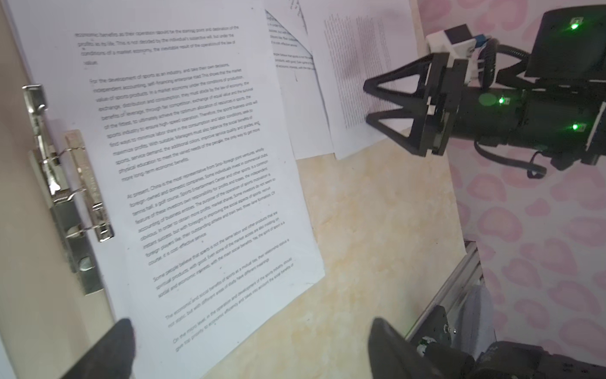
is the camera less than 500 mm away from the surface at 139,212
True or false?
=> True
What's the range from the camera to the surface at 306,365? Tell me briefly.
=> Close to 339 mm.
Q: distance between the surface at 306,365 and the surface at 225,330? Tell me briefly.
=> Around 122 mm.
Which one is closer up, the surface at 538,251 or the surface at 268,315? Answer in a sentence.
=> Pretty sure it's the surface at 268,315.
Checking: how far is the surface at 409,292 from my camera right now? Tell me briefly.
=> Depth: 509 mm.
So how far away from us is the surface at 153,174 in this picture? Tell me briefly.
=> 217 mm from the camera.
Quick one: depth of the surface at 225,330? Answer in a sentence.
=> The surface at 225,330 sits about 263 mm away.
